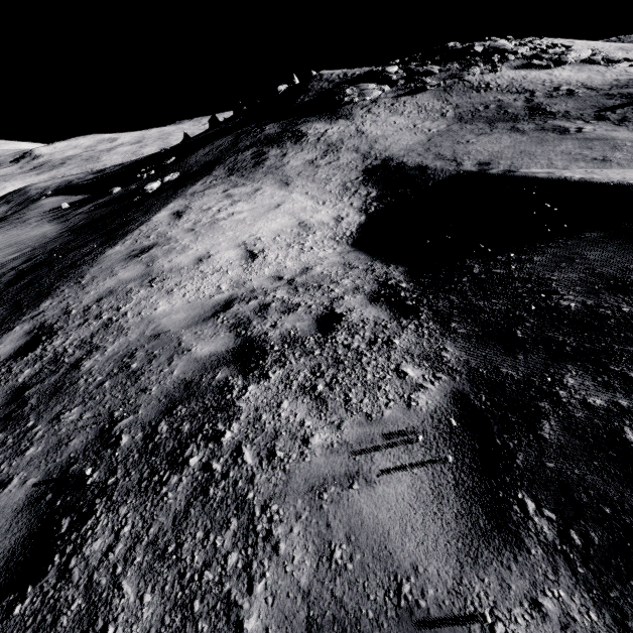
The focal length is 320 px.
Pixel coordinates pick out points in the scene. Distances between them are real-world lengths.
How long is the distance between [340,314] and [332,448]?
2273mm

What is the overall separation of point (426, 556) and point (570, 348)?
222 centimetres

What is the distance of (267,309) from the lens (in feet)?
16.0

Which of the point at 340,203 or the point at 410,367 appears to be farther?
the point at 340,203

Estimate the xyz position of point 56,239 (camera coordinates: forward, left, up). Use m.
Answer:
(13.52, 10.84, 3.22)

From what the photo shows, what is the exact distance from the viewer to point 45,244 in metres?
13.1

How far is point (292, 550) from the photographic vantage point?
5.99ft

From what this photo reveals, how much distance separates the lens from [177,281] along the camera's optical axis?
6.24 m

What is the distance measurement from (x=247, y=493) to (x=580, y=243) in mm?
5255

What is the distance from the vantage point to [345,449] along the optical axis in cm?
233

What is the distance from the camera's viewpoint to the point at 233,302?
5.32 m

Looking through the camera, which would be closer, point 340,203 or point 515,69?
point 340,203

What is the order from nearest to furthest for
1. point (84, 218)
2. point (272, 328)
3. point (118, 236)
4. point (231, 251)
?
point (272, 328) → point (231, 251) → point (118, 236) → point (84, 218)

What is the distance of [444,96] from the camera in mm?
18560

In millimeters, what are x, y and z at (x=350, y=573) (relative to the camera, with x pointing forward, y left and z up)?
(1672, -174, -1323)

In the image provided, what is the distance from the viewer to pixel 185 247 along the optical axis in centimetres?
779

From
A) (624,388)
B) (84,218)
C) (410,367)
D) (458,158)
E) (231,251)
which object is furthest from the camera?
(84,218)

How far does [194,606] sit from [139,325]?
421cm

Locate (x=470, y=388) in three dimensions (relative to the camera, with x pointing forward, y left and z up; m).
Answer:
(2.74, -1.31, -0.61)

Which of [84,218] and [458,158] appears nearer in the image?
[458,158]

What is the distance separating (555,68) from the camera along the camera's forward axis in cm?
1953

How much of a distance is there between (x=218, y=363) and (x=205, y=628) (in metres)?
2.32

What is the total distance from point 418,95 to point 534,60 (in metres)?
7.83
